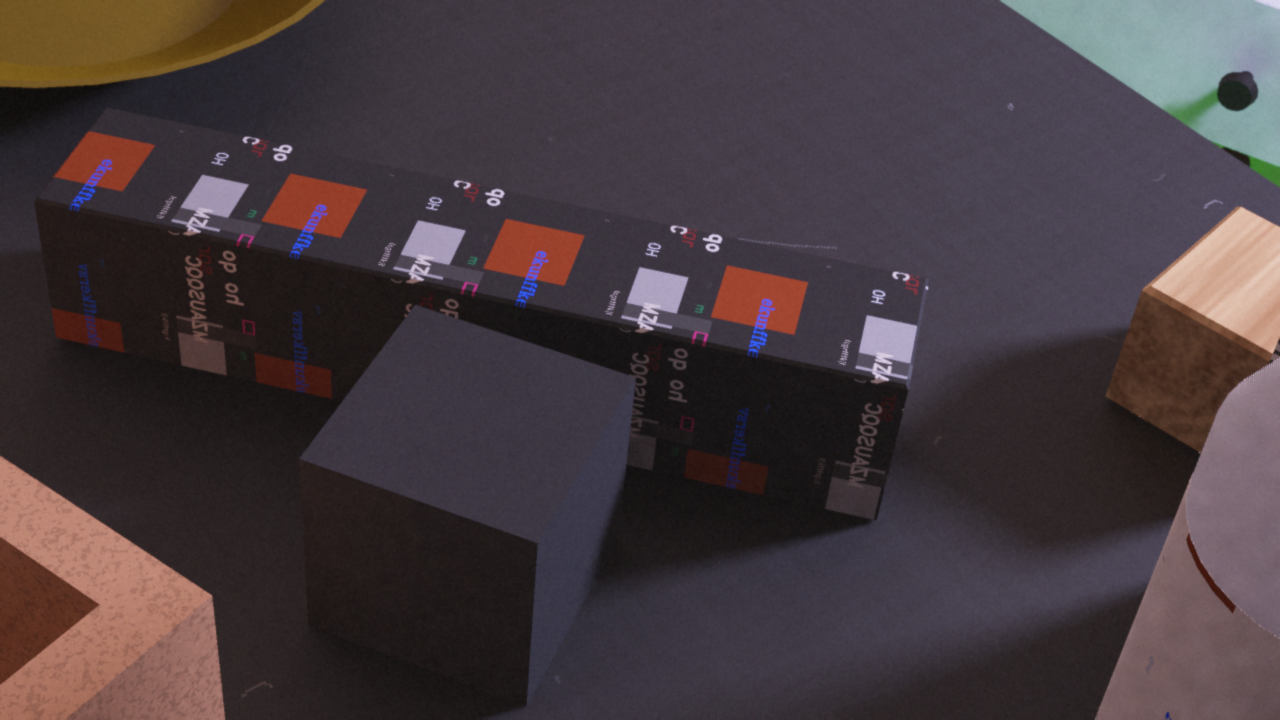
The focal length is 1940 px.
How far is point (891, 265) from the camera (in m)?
0.524
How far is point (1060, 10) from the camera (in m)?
1.396
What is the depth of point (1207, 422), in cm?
47.2
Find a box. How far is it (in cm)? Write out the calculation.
Position in the image: (579, 282)
Endpoints: (35, 206), (905, 400)
Apparent size = √((905 − 35)² + (400 − 206)²) = 891 px
Actual size ≈ 20.4 cm
Depth = focal length × actual size ÷ apparent size = 1940 × 20.4 ÷ 891 = 44.4 cm
